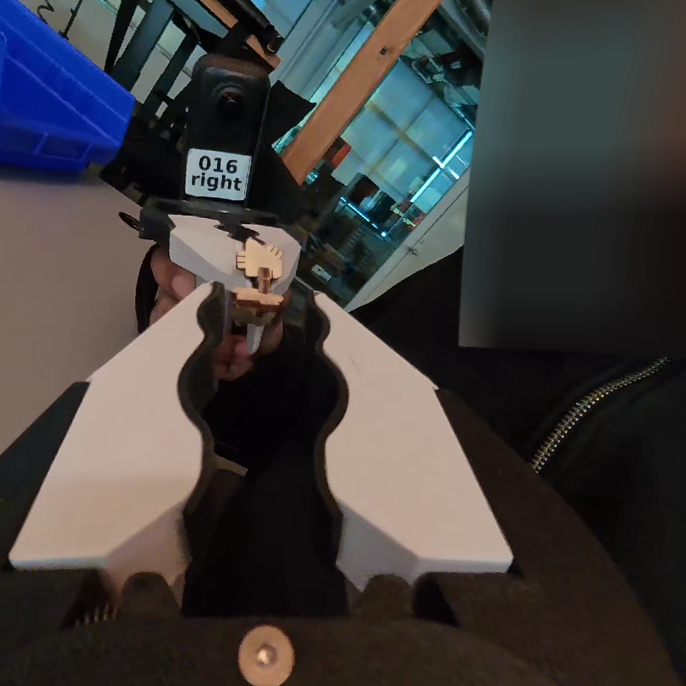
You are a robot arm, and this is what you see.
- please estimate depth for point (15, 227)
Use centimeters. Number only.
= 30.8
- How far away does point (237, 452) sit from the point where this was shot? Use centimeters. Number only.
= 39.2
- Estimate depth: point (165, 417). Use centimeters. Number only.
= 8.2
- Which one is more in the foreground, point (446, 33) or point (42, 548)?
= point (42, 548)
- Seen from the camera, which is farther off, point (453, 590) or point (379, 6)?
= point (379, 6)
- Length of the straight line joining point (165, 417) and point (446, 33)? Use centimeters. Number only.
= 573.1
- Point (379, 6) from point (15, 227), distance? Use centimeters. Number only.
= 587.1
